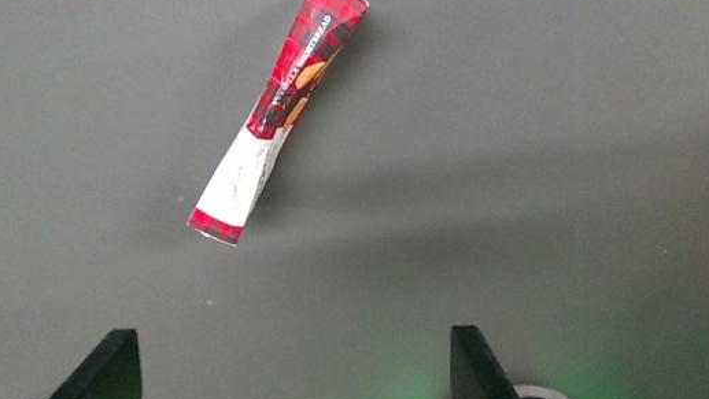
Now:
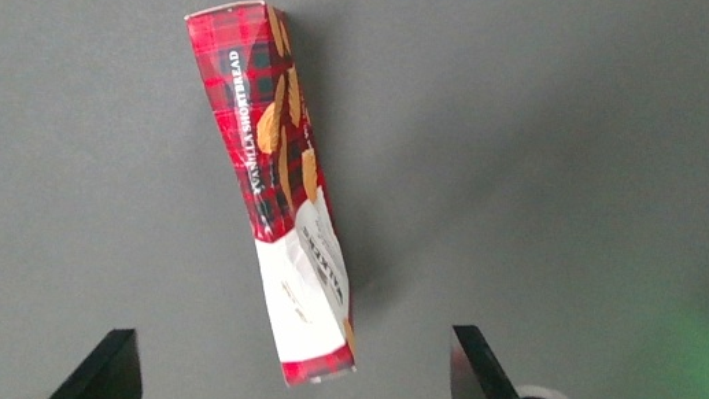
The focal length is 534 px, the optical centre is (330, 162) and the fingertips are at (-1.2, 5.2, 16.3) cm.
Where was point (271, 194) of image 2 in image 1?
[279, 111]
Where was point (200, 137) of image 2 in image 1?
[245, 32]
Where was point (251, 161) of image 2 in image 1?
[286, 84]
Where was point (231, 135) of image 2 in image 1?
[287, 59]
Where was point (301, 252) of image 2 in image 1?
[263, 156]
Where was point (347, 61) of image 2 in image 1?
[372, 66]
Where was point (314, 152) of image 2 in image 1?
[306, 102]
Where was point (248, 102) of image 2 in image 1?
[313, 51]
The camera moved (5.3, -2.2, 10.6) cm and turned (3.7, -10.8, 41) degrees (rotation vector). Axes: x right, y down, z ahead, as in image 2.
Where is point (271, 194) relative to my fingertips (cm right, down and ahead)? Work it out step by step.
In image 1: (279, 111)
Lens distortion: small
With the camera's turn undone = (279, 111) rotated by (-3.7, 10.8, -41) degrees = (363, 154)
Disparity in x = 363 - 271 = 92 px
Pixels from centre = 363 - 330 = 33 px
Depth = (focal length * move right - pixels from centre * move ahead) / disparity = (534 * 5.3 - 33 * 10.6) / 92 = (2830.2 - 349.8) / 92 = 2480.4 / 92 = 27.0 cm
Right of the camera = (x - centre x) * depth / focal length = (271 - 330) * 27.0 / 534 = -3.0 cm
Down from the camera = (y - centre y) * depth / focal length = (194 - 162) * 27.0 / 534 = 1.6 cm
From the fingertips = (right, down, depth) - fingertips = (-3.0, 1.6, 27.0) - (-1.2, 5.2, 16.3) = (-1.8, -3.6, 10.7) cm
Between the fingers? no
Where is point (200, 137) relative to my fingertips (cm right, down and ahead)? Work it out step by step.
In image 1: (245, 32)
Lens distortion: small
With the camera's turn undone = (245, 32) rotated by (-3.7, 10.8, -41) degrees = (288, 118)
Disparity in x = 288 - 200 = 88 px
Pixels from centre = 288 - 330 = -42 px
Depth = (focal length * move right - pixels from centre * move ahead) / disparity = (534 * 5.3 - (-42) * 10.6) / 88 = (2830.2 - (-445.2)) / 88 = 3275.4 / 88 = 37.2 cm
Right of the camera = (x - centre x) * depth / focal length = (200 - 330) * 37.2 / 534 = -9.1 cm
Down from the camera = (y - centre y) * depth / focal length = (137 - 162) * 37.2 / 534 = -1.7 cm
From the fingertips = (right, down, depth) - fingertips = (-9.1, -1.7, 37.2) - (-1.2, 5.2, 16.3) = (-7.9, -6.9, 20.9) cm
Between the fingers? no
